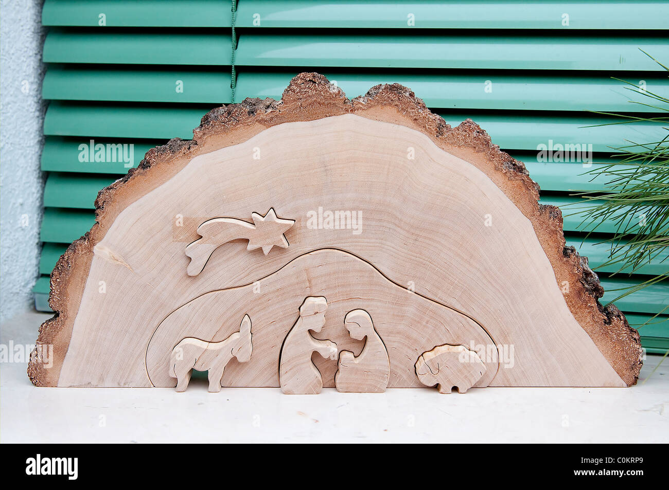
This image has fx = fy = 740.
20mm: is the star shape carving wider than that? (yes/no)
Yes.
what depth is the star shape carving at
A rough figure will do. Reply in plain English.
The star shape carving sits about 547mm away.
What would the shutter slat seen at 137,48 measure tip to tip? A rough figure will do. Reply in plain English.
Approximately 180mm.
